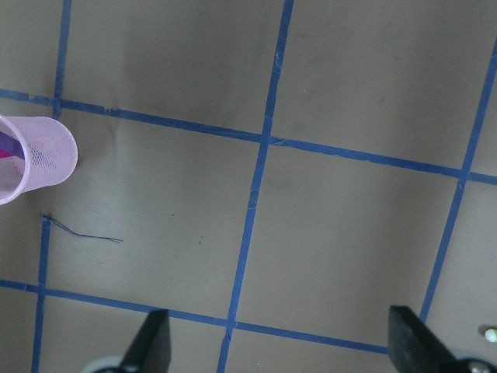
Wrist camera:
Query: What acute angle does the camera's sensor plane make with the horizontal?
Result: Around 10 degrees.
